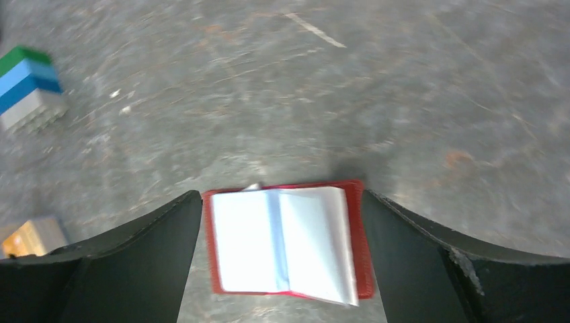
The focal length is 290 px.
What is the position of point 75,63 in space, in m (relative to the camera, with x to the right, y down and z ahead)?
(-0.247, -0.118, 0.342)

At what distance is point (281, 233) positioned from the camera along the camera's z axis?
0.266m

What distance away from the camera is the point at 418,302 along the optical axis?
8.9 cm

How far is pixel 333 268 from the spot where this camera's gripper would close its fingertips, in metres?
0.113

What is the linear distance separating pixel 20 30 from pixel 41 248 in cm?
27.3

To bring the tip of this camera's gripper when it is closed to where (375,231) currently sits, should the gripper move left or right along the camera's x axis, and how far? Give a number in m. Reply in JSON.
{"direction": "right", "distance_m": 0.042}

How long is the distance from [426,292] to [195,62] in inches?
11.41

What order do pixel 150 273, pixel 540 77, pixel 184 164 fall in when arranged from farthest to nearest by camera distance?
pixel 184 164
pixel 540 77
pixel 150 273

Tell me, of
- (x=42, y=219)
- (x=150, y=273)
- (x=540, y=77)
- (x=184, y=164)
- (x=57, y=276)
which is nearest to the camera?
(x=57, y=276)

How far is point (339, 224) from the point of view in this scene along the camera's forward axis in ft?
0.740

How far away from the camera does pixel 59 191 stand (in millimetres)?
352

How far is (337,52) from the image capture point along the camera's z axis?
0.260m

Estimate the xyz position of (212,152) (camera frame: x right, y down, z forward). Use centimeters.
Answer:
(-7.3, -1.0, 29.5)

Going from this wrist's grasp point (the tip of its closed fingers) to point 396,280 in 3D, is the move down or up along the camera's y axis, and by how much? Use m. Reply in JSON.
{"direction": "down", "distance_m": 0.026}

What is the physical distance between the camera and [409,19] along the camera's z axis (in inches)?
9.59

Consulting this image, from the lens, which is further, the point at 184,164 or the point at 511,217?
the point at 184,164

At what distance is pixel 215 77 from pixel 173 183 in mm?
119

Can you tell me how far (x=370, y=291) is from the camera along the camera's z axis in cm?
25.0

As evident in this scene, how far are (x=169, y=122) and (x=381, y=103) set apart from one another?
0.701ft

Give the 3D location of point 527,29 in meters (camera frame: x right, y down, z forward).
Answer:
(0.187, -0.103, 0.221)

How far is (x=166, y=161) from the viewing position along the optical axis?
1.018 feet

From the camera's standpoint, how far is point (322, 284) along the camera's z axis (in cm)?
23.8

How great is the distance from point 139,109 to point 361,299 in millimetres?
297

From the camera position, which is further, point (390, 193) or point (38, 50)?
point (38, 50)

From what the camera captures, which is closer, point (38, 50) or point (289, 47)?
point (289, 47)

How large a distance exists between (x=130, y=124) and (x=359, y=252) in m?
0.275

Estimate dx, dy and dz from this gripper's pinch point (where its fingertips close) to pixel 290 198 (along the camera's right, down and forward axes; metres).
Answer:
(0.007, 0.014, 0.106)
